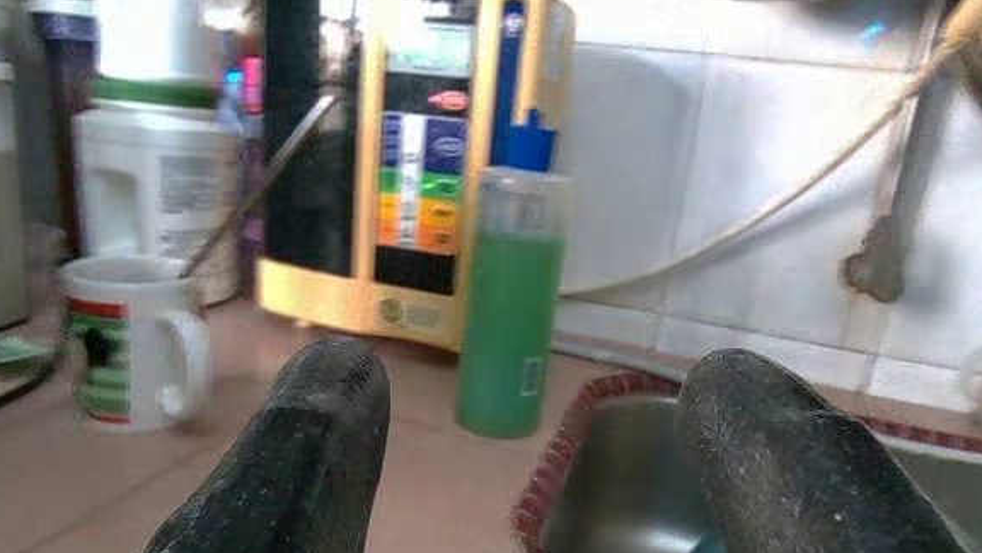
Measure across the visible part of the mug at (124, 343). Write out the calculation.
Real size ≈ 8.2 cm
Edge pixels: (68, 349), (207, 335)
Size in the image = √((207 − 68)² + (349 − 335)²) = 140 px
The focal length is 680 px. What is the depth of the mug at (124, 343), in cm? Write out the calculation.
Depth = focal length × real size ÷ size in the image = 680 × 8.2 ÷ 140 = 39.8 cm
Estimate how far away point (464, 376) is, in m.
0.458
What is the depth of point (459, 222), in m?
0.512
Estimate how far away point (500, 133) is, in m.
0.488
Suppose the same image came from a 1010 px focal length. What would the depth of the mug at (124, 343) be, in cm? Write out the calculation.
Depth = focal length × real size ÷ size in the image = 1010 × 8.2 ÷ 140 = 59.2 cm
